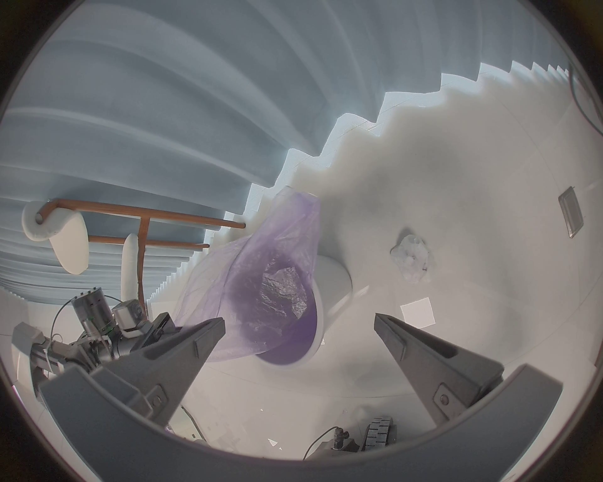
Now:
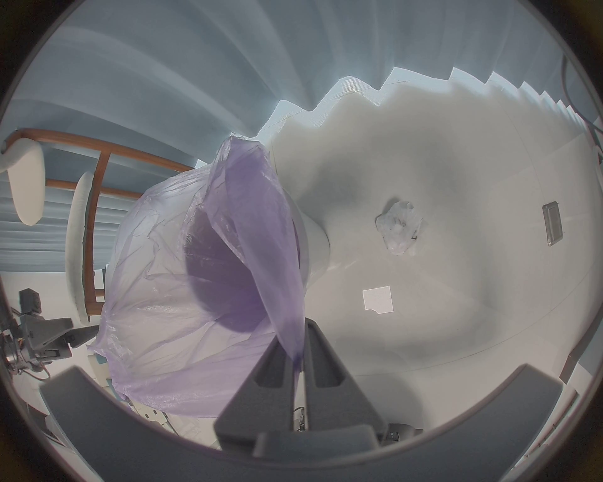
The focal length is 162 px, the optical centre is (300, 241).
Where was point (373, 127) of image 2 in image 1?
[376, 161]
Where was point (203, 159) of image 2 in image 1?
[231, 210]
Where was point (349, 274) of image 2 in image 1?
[372, 304]
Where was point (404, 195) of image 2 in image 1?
[414, 223]
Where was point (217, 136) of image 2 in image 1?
[240, 189]
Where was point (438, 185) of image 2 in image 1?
[447, 207]
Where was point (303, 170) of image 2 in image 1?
[320, 212]
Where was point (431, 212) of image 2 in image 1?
[443, 235]
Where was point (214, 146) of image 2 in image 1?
[240, 198]
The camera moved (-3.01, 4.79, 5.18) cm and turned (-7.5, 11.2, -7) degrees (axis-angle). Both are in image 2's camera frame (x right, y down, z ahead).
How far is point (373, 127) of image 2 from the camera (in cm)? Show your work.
In image 1: (376, 161)
Lens distortion: too large to triangulate
Depth by eye ~ 36.0 cm
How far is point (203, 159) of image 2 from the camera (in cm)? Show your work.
In image 1: (231, 210)
Lens distortion: too large to triangulate
Depth by eye ~ 47.3 cm
